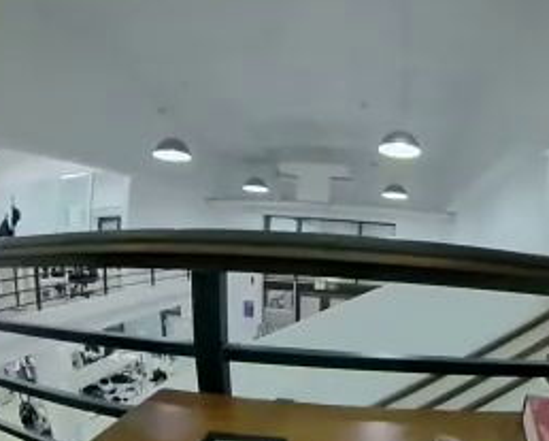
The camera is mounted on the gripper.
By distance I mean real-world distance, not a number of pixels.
* **distance from the spot at x=492, y=99 to the spot at x=439, y=88:** 0.6 metres
* **the spot at x=492, y=99 depth:** 3.1 metres
* **distance from camera to the spot at x=384, y=382:** 1.8 metres
* **measured distance the spot at x=526, y=190 to the spot at x=469, y=109:** 1.2 metres
* **farther object (the spot at x=198, y=99 | the spot at x=439, y=88):** the spot at x=198, y=99
* **depth of the spot at x=469, y=109:** 3.4 metres
* **the spot at x=230, y=124/the spot at x=526, y=190 farther from lens:** the spot at x=230, y=124
